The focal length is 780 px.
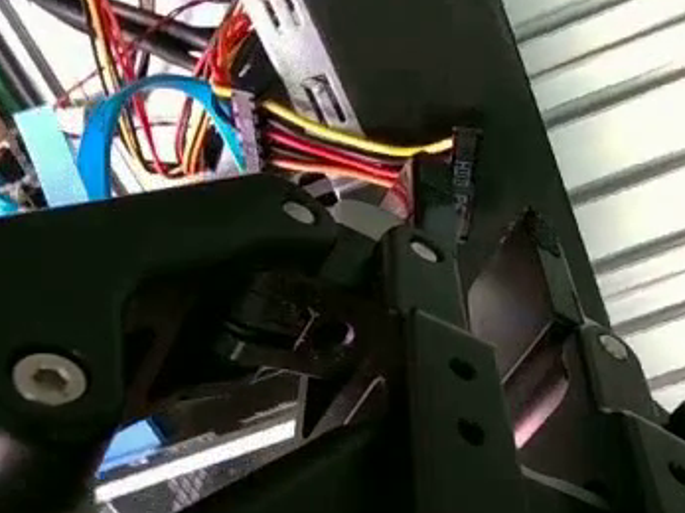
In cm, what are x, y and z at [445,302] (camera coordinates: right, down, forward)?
(1.5, 0.7, 10.9)

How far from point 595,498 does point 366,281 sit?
0.142ft

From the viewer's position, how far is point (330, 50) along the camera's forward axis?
0.161 m

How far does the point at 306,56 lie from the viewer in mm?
165

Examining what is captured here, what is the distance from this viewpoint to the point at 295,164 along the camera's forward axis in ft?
0.570

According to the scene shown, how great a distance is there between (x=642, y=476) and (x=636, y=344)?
0.325 meters

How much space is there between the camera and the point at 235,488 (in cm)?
7.6

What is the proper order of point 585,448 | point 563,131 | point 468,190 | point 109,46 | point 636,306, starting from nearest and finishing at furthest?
1. point 585,448
2. point 468,190
3. point 109,46
4. point 563,131
5. point 636,306

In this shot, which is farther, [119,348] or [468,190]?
[468,190]

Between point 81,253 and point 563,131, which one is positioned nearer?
point 81,253

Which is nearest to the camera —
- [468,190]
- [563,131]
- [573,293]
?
[573,293]

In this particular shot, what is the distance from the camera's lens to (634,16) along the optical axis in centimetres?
31.8

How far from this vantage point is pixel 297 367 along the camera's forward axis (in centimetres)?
11.0

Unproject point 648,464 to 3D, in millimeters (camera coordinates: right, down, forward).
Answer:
(37, 25, 90)

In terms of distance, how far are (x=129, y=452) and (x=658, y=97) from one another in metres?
0.258

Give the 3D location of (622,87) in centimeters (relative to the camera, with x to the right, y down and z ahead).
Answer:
(12.2, -7.3, 33.2)

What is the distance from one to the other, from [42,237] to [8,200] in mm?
235

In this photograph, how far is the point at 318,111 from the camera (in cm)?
17.1

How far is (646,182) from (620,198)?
14mm

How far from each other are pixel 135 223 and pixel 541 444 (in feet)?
0.217

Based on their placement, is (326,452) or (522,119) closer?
(326,452)

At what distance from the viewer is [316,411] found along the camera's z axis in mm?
112

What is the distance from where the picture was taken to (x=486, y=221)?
175mm
